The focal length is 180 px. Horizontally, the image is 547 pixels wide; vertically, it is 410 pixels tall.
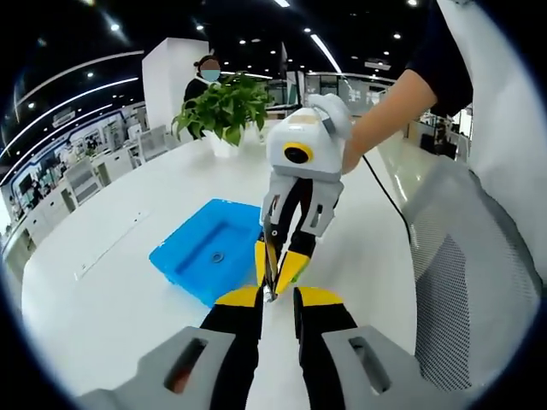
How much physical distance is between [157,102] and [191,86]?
2.19m

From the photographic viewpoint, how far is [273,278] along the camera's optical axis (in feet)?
0.55

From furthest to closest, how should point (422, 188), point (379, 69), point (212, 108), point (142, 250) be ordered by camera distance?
point (379, 69) → point (212, 108) → point (422, 188) → point (142, 250)

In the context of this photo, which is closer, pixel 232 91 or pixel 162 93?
pixel 232 91

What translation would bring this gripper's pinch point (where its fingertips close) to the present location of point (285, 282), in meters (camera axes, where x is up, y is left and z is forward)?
(-0.014, -0.004, 0.046)

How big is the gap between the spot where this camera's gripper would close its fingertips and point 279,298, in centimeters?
10.9

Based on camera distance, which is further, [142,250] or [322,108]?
[142,250]

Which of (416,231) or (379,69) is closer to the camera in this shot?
(416,231)

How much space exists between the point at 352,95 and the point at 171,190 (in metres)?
6.04

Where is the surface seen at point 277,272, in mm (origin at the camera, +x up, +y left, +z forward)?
(-67, 0, 176)

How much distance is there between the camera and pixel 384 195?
399mm

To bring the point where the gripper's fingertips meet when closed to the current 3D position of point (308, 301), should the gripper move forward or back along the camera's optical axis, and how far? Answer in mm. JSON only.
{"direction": "back", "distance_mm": 32}

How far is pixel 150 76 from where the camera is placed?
83.92 inches

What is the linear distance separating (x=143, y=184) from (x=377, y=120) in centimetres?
74.9

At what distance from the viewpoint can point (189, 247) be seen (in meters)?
0.27

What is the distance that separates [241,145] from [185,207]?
0.42 m

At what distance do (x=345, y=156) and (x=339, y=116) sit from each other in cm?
8.2

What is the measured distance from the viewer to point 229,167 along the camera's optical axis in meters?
0.60

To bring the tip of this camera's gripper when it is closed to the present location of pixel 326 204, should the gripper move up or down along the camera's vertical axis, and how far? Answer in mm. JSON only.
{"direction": "up", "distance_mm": 60}

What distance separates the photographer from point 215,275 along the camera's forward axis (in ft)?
0.78

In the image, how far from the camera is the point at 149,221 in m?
0.35

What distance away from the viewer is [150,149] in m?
2.02

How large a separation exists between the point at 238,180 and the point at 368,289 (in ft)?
1.39

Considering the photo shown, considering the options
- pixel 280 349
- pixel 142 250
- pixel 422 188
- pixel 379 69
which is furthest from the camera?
pixel 379 69

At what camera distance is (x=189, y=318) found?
178mm

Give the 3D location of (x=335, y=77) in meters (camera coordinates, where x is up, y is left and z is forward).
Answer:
(4.056, -1.830, 4.427)

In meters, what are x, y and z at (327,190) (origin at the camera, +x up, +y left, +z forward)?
(0.017, -0.053, 0.184)
